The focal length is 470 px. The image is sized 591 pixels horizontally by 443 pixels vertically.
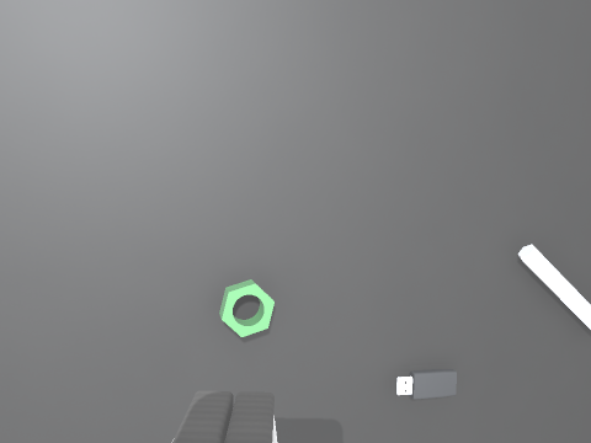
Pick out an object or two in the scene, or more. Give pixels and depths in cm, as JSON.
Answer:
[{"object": "nut", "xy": [255, 320], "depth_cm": 19.2}, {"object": "plug", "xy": [427, 384], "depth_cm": 21.5}]

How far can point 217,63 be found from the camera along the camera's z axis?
0.19m

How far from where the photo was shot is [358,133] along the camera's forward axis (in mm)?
206

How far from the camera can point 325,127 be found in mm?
202

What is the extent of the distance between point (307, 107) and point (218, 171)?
0.153 feet

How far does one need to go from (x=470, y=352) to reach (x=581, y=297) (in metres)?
0.06

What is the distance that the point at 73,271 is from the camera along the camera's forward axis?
179 millimetres

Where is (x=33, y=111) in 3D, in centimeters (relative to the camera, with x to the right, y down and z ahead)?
(-9.7, -4.1, 17.3)

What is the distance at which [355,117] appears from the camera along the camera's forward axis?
205mm

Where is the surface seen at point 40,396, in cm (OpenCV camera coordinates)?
(-9.8, 6.7, 17.9)

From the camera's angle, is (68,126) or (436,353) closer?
(68,126)

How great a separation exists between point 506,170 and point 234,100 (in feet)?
0.44

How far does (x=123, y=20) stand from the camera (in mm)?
179

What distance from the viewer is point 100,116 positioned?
17.9 cm

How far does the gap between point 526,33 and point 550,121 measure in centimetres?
4.3

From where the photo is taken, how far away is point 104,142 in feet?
0.59
